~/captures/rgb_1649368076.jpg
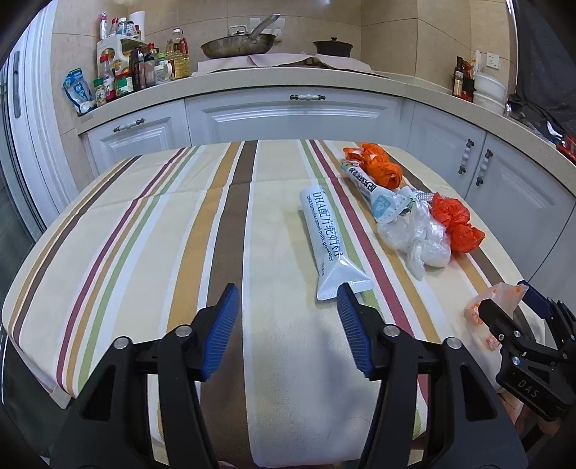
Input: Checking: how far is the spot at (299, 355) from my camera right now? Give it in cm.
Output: 13.3 cm
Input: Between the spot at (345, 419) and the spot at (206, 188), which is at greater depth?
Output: the spot at (206, 188)
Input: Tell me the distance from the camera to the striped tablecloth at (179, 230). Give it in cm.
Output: 23.1 cm
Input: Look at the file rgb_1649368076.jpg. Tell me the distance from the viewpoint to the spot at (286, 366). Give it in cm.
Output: 12.7 cm
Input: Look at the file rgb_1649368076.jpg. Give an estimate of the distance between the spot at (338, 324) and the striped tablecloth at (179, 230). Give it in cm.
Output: 19.3 cm
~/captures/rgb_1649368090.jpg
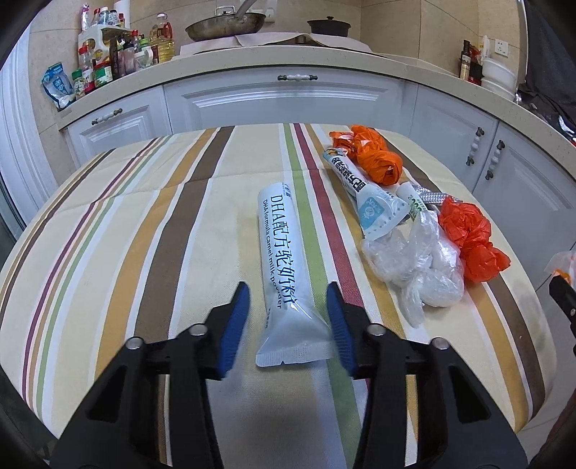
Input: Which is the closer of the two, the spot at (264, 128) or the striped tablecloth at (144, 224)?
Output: the striped tablecloth at (144, 224)
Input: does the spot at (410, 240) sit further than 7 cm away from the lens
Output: yes
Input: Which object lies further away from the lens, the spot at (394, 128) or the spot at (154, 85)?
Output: the spot at (394, 128)
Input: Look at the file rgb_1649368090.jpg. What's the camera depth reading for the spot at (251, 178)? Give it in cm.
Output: 24.4 cm
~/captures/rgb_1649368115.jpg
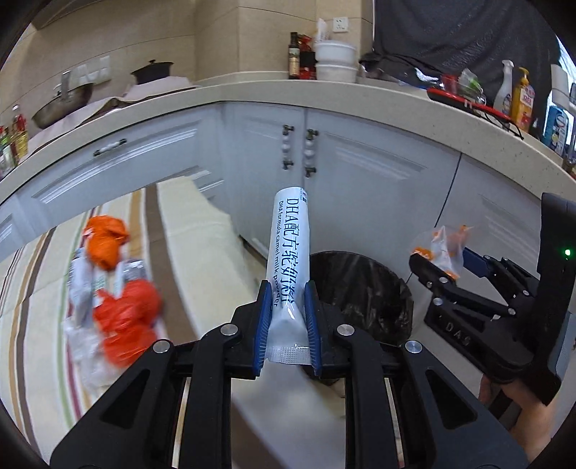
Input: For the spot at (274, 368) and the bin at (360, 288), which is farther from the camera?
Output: the bin at (360, 288)
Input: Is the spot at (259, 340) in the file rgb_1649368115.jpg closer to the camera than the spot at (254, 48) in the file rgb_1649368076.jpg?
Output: yes
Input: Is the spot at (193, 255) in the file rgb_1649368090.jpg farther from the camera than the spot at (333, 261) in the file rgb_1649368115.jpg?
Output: no
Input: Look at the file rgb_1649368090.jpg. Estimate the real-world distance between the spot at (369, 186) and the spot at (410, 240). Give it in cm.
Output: 6.5 cm
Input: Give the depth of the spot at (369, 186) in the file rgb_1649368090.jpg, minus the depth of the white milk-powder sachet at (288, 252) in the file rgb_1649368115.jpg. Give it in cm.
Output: 4.2 cm
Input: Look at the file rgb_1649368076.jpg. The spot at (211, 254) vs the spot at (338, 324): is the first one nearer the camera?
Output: no
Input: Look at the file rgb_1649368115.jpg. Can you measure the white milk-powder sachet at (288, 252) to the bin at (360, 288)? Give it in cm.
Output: 40.6 cm
